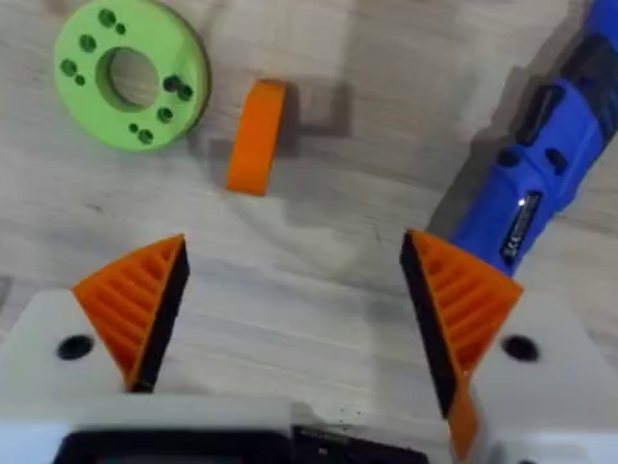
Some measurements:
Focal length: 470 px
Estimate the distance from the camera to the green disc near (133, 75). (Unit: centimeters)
28.9 cm
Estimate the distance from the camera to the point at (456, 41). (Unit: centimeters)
28.3 cm
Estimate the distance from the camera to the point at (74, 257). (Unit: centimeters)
34.8 cm
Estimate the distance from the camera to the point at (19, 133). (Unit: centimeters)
30.5 cm
